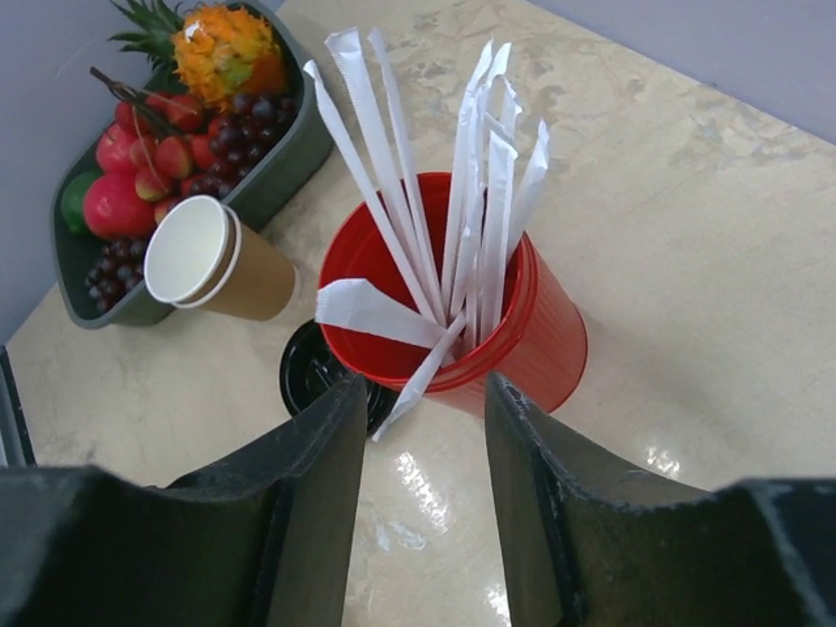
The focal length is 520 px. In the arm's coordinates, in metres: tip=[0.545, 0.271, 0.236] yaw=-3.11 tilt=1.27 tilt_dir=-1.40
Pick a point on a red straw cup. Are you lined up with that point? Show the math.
Red straw cup: at (536, 346)
Spot straight below the gripper: (565, 457)
Error right in the picture ~ 0.010 m (measured parallel to the ground, though from here the point appears left of the landing spot)
Error up in the picture ~ 0.041 m
Picture right, in the arm's axes = (cos(yaw), sin(yaw)) = (cos(-3.11), sin(-3.11)) = (-1.000, -0.032)
Picture up, in the arm's axes = (-sin(yaw), cos(yaw)) = (0.032, -1.000)
Move = error right * picture right + error up * picture up = 0.010 * (-1.000, -0.032) + 0.041 * (0.032, -1.000) = (-0.009, -0.041) m
Target = tip + move = (0.545, 0.271) + (-0.009, -0.041) = (0.536, 0.230) m
Length of the move = sqrt((-0.009)**2 + (-0.041)**2) = 0.042 m
Lined up (within 0.02 m)? 0.042 >= 0.02, so no
